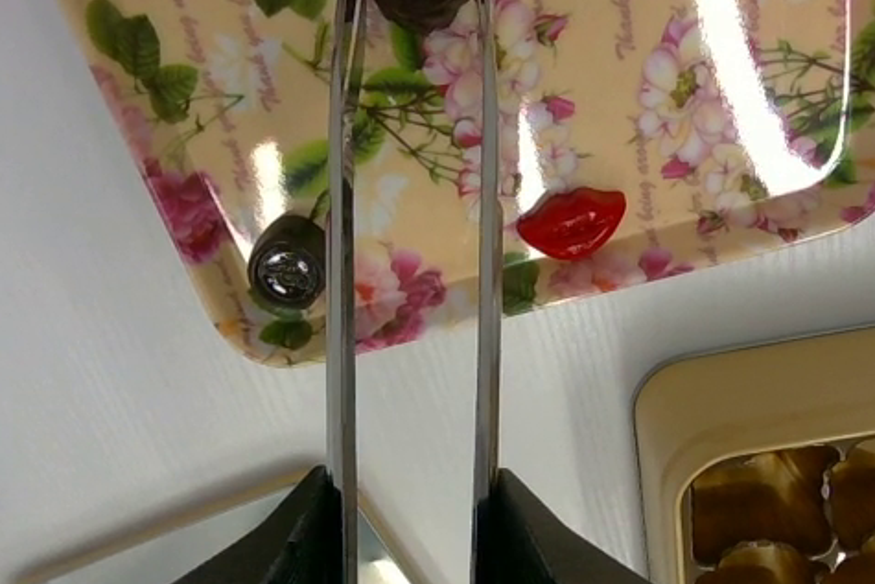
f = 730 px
**Could you tell me the width of the dark round chocolate located at [288, 260]? Answer in centimetres. Return JSON.**
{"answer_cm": 2.3}

